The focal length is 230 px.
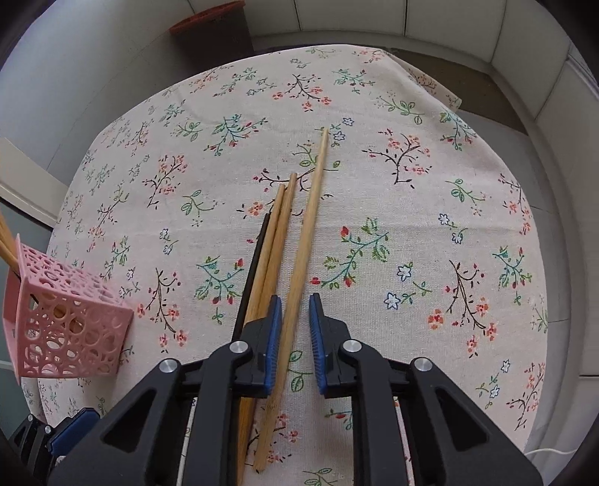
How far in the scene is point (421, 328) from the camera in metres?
0.110

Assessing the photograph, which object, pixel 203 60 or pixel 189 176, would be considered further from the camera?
pixel 203 60

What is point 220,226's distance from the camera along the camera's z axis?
5.99 inches

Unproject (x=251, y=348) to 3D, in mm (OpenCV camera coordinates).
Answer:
(-16, 37, 78)

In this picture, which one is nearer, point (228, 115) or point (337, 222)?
point (337, 222)

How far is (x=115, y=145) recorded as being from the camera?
0.227m

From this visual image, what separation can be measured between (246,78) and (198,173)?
123mm

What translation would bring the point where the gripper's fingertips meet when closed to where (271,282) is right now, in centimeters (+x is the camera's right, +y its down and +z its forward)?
(-1.4, -1.7, 0.0)

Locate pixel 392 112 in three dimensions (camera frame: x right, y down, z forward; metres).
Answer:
(0.083, -0.116, 0.160)

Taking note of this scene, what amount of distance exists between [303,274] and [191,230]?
89mm

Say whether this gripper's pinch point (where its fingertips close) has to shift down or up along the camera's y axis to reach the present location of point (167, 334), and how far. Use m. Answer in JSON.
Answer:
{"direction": "down", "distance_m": 0.024}

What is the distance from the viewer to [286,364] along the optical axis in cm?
11.6

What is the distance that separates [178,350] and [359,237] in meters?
0.139

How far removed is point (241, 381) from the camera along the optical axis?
6.6 centimetres

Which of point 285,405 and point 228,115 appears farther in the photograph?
point 228,115

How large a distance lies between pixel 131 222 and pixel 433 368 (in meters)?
0.235

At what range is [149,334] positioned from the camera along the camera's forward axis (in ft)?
0.450

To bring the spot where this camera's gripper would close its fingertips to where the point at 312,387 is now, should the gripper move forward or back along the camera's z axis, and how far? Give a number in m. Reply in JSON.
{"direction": "back", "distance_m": 0.018}

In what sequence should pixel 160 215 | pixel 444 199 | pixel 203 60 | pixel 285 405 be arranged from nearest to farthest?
1. pixel 285 405
2. pixel 444 199
3. pixel 160 215
4. pixel 203 60

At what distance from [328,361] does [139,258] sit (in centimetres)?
16.6

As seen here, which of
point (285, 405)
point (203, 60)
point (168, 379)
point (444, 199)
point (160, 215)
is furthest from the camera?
point (203, 60)

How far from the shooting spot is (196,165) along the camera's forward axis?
0.573ft

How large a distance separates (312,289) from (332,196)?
6.1cm

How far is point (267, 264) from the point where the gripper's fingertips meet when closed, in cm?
3.2

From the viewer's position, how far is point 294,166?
0.157 meters

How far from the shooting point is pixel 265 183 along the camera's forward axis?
157 millimetres

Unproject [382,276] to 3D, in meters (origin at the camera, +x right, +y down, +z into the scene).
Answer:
(0.049, 0.016, 0.124)
